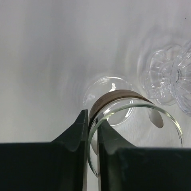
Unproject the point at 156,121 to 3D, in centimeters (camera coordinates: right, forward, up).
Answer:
(7.4, 19.0, -3.1)

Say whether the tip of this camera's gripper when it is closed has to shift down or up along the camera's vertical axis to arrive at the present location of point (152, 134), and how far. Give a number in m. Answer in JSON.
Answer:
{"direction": "down", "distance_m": 0.028}

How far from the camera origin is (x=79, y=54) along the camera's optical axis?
0.230 metres

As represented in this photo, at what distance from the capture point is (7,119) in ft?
0.736

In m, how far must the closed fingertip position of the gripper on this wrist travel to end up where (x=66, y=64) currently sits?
0.110

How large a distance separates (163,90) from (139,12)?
0.426 ft

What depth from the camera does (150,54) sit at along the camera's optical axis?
0.249 meters

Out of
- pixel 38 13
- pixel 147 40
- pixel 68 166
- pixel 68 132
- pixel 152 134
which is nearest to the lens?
pixel 68 166

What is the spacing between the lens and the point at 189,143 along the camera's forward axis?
0.286 metres

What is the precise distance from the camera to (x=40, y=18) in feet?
0.702

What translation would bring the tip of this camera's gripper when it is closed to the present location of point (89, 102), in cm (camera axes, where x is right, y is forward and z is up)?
(-0.6, 9.3, 0.8)

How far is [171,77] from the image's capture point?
261 millimetres

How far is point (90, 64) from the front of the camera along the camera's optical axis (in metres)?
0.235

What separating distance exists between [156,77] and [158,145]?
0.378 feet

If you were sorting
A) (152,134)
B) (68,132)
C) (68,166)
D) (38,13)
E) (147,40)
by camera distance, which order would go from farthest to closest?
(147,40), (38,13), (152,134), (68,132), (68,166)

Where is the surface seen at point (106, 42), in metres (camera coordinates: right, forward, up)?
(0.016, 0.235, 0.080)

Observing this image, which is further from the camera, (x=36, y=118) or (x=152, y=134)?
(x=36, y=118)

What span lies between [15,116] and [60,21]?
0.502ft

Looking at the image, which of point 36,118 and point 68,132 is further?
point 36,118

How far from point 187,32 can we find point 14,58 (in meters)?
0.272

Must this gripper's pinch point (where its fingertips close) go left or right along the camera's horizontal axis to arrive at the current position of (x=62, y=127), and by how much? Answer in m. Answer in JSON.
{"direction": "left", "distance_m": 0.048}

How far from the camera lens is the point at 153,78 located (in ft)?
0.839

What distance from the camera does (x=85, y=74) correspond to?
0.774 feet

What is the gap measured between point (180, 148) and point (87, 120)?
0.319ft

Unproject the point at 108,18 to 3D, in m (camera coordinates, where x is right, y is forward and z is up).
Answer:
(0.019, 0.230, 0.114)

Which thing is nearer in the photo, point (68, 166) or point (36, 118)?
point (68, 166)
